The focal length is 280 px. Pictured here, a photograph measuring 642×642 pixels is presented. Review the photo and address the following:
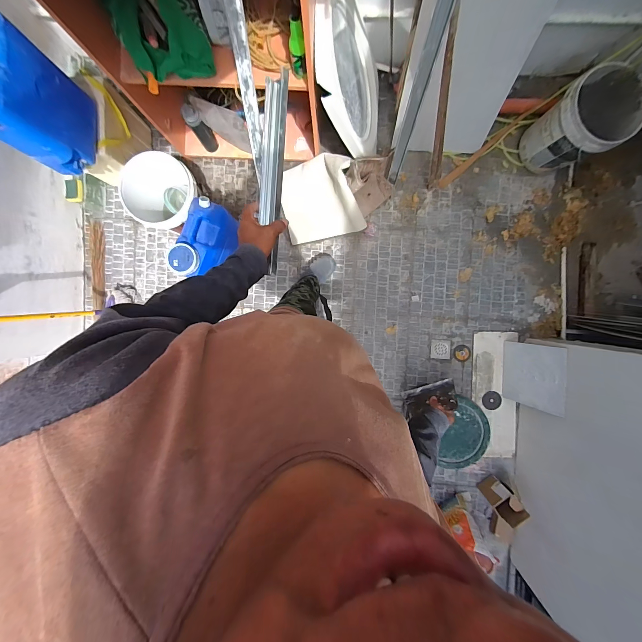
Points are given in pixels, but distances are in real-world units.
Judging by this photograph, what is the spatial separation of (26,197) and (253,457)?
6.655 feet

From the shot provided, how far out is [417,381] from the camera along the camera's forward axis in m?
1.634

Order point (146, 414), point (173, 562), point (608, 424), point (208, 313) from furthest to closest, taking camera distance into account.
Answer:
point (608, 424) → point (208, 313) → point (146, 414) → point (173, 562)

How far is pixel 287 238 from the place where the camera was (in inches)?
62.54

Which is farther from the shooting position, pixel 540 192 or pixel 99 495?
pixel 540 192

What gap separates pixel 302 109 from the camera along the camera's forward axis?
1447 millimetres

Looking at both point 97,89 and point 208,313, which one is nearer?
point 208,313

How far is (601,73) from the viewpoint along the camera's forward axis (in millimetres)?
1252

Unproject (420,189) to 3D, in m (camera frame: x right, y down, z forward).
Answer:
(0.574, -0.755, 1.590)

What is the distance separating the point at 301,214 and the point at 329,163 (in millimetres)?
292

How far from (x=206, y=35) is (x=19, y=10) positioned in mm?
1195

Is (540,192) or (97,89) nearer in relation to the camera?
(97,89)

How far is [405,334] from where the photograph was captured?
1610 mm

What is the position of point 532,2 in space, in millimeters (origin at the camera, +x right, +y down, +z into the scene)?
(770, -1159, 1006)

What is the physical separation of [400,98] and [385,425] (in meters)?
1.718

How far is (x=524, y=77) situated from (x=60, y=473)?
250.8 centimetres

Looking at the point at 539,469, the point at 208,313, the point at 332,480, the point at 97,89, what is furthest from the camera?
the point at 539,469

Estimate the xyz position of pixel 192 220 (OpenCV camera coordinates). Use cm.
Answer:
(-54.0, -42.1, 115.7)

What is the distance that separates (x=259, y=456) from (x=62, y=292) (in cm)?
204.9

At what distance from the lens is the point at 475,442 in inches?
50.22

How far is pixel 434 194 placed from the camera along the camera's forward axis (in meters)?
1.601

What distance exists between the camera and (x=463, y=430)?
1.276 metres

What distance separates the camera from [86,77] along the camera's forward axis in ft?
4.198
